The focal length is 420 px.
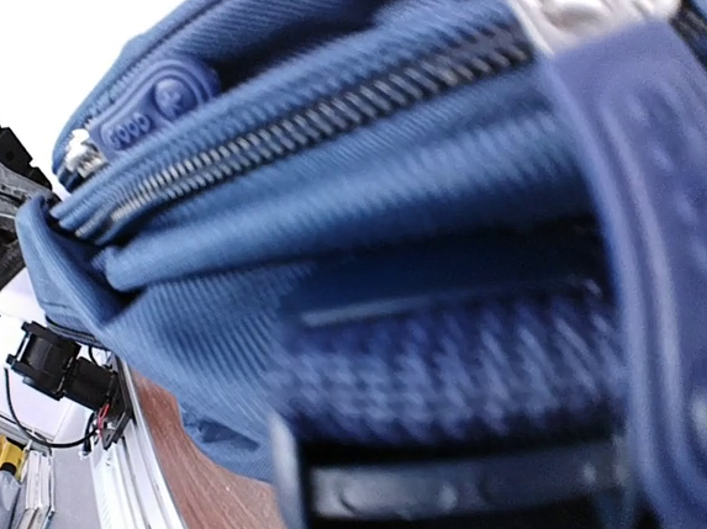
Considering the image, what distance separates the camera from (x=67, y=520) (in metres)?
0.403

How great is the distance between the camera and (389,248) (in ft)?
0.127

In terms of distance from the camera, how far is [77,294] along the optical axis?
0.061 m

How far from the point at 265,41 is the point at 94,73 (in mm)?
717

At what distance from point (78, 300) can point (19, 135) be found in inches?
27.33

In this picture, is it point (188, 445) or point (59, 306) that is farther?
point (188, 445)

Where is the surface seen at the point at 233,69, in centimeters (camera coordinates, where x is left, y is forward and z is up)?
(1.8, 5.8, 3.0)

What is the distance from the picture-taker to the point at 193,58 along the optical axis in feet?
0.183

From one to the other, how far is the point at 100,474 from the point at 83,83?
1.956ft

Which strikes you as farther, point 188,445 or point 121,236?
point 188,445

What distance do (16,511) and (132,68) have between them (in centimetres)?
77.3

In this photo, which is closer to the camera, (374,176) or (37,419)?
(374,176)

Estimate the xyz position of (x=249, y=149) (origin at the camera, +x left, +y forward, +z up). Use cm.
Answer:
(1.2, 4.6, 1.3)

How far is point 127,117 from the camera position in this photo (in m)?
0.061

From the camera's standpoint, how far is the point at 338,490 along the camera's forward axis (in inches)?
1.30

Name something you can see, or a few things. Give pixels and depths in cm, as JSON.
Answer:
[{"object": "bag", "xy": [316, 255], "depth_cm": 4.2}, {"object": "zip", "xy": [316, 112], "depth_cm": 4.2}]

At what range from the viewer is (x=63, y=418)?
0.634 metres

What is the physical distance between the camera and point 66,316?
0.098 meters
